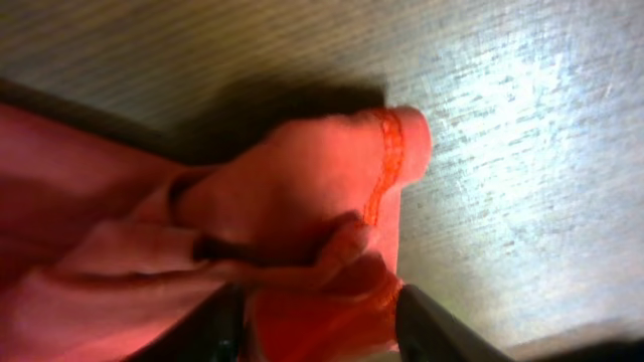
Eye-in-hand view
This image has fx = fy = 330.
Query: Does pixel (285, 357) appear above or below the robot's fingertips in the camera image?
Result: In the camera image, pixel (285, 357) is below the robot's fingertips.
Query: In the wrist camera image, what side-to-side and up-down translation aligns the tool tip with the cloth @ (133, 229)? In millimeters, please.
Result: 46mm left and 26mm up, then it's aligned.
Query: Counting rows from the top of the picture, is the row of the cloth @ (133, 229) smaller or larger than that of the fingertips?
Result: The row number is smaller for the cloth @ (133, 229).
